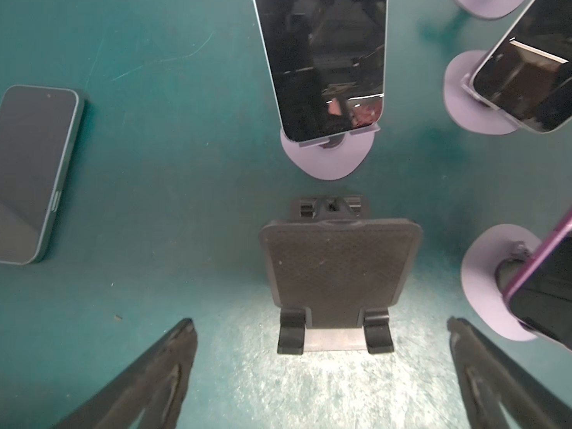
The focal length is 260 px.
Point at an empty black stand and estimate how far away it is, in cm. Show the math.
Pixel: (338, 270)
Edge pixels: (267, 275), (407, 274)
Span in pixels = √((407 − 267)² + (275 − 274)²) = 140 px
Physical span ≈ 6.8 cm
Distance from the camera = focal length × physical span / span in pixels = 260 × 6.8 / 140 = 12.6 cm
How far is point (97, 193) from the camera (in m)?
0.231
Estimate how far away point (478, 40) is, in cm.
26.4
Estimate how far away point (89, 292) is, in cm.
21.5
